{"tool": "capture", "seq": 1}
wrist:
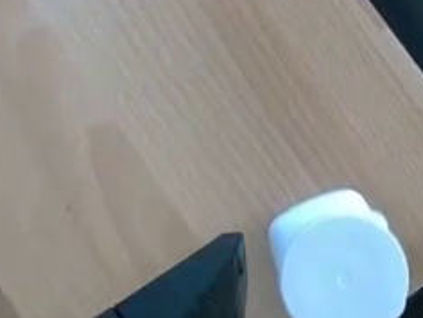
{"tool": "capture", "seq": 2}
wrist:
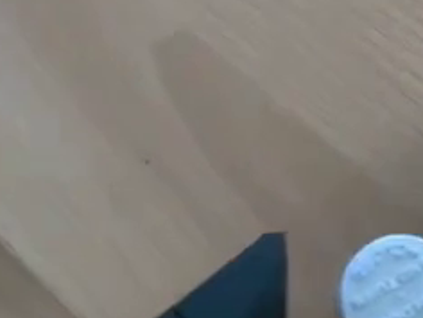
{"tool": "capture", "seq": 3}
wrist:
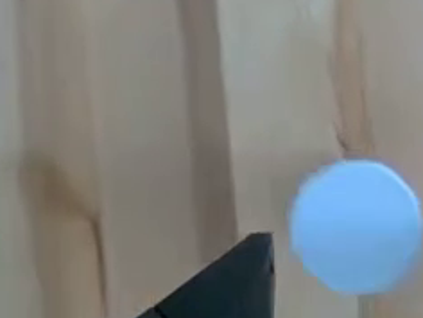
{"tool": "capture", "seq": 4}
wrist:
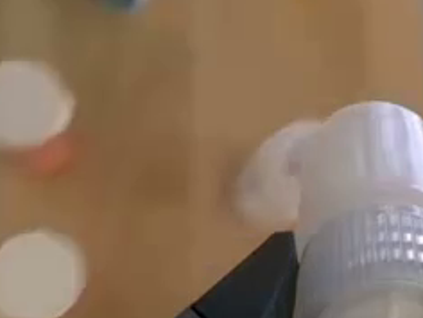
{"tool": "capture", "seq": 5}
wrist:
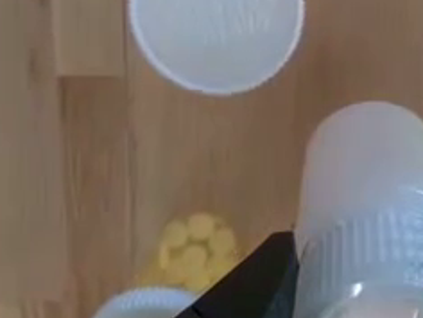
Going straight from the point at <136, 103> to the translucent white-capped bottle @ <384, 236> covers 8.5 cm.
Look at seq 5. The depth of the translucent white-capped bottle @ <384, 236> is 8.9 cm.
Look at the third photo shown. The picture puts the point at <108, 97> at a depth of 19.6 cm.
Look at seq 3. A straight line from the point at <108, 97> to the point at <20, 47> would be 3.4 cm long.
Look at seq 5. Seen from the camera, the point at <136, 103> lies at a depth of 15.6 cm.
